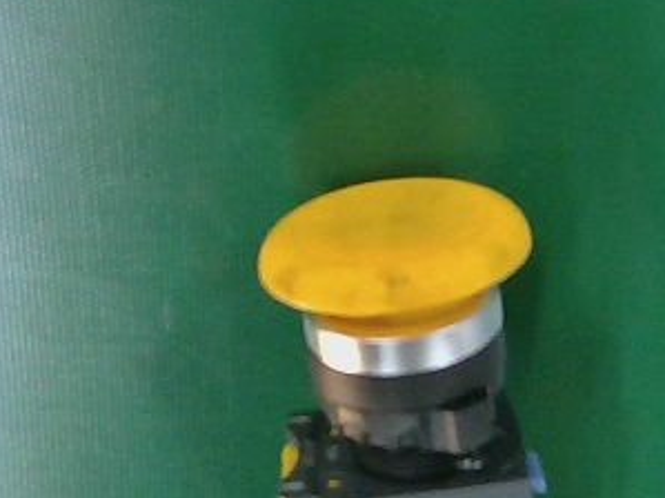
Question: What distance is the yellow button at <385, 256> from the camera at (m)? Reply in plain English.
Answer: Along the camera's viewing axis, the yellow button at <385, 256> is 0.152 meters out.

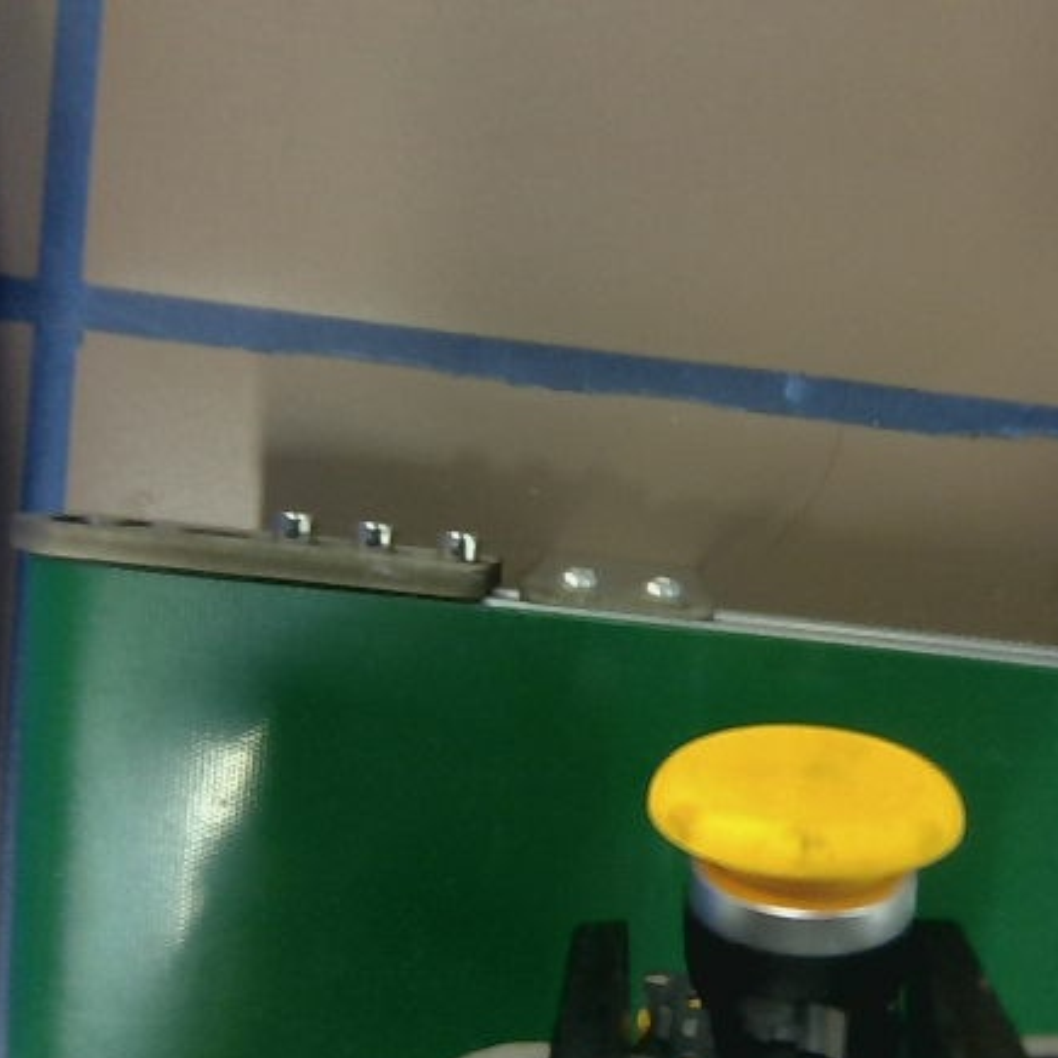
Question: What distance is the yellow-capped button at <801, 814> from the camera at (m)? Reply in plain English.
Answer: Along the camera's viewing axis, the yellow-capped button at <801, 814> is 0.139 meters out.

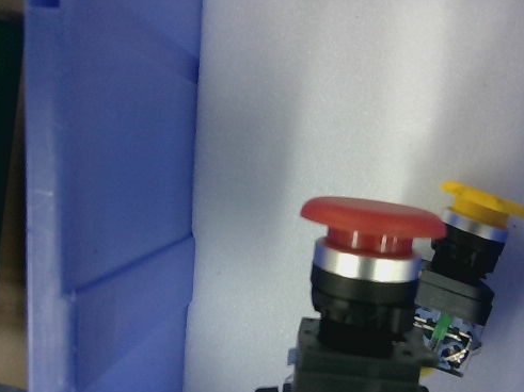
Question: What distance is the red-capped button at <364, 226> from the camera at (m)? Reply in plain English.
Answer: Along the camera's viewing axis, the red-capped button at <364, 226> is 0.128 meters out.

